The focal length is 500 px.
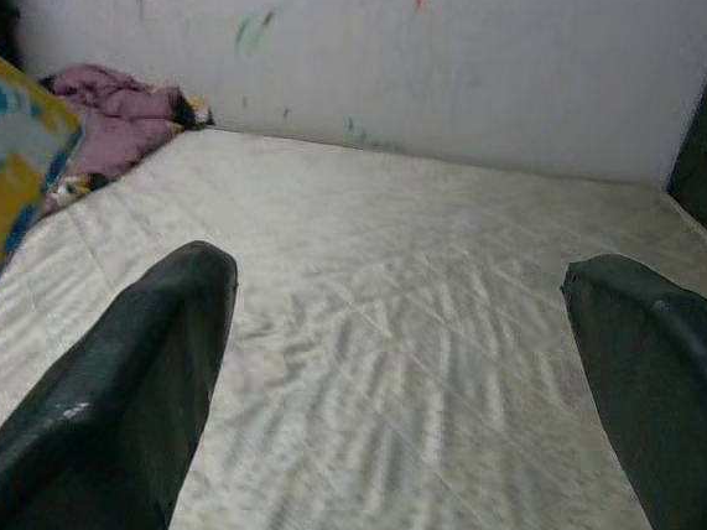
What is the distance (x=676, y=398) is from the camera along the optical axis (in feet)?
0.224

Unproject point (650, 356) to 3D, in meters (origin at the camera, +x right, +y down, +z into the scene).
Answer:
(0.044, 0.013, 0.073)

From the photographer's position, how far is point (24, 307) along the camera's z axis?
27.25 inches

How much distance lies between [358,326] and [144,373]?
648mm

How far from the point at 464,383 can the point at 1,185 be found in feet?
1.733

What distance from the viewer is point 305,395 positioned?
589mm

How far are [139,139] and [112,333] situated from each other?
126.7cm

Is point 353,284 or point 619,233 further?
point 619,233

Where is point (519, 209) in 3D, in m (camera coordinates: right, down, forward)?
(0.367, -0.122, 1.099)

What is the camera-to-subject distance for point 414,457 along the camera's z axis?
1.734 feet

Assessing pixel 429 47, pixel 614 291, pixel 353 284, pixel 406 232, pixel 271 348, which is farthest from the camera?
pixel 429 47

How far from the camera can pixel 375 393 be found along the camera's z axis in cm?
60.1

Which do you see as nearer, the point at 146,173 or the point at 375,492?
the point at 375,492

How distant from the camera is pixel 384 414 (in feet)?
1.884

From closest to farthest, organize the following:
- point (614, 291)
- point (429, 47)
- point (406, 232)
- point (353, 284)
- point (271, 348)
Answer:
point (614, 291)
point (271, 348)
point (353, 284)
point (406, 232)
point (429, 47)

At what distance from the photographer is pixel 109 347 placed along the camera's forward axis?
6.3cm

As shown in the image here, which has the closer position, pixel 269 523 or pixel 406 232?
pixel 269 523

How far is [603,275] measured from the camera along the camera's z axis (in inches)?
3.55

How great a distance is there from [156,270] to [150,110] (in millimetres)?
1384

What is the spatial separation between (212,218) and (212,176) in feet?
0.702

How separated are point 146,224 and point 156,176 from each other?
0.232 m

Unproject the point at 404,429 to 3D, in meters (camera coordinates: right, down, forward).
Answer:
(0.056, 0.181, 0.559)

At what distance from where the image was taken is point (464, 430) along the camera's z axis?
56.4 centimetres
